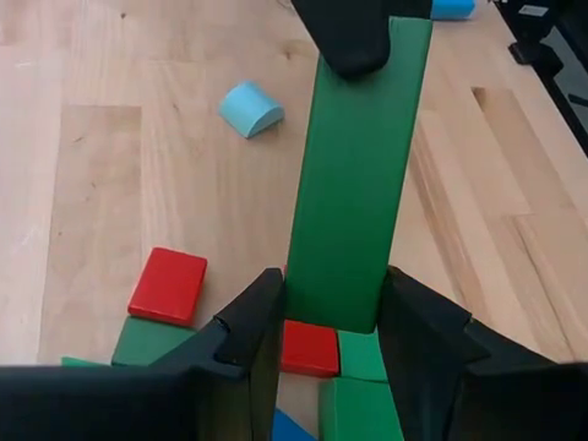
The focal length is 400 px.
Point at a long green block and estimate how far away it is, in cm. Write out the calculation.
Location: (363, 114)
Opposite edges: (302, 159), (404, 178)
Apparent span = √((404 - 302)² + (178 - 159)²) = 104 px
Real span ≈ 2.4 cm
Distance from the camera = focal length · real span / apparent span = 400 · 2.4 / 104 = 9.2 cm
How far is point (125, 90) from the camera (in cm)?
27.0
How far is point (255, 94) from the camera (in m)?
0.270
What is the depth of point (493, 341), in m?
0.066
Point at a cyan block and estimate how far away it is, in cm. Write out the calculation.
Location: (251, 110)
Opposite edges: (230, 91), (266, 126)
Apparent span = √((266 - 230)² + (126 - 91)²) = 50 px
Real span ≈ 3.4 cm
Distance from the camera = focal length · real span / apparent span = 400 · 3.4 / 50 = 27.2 cm
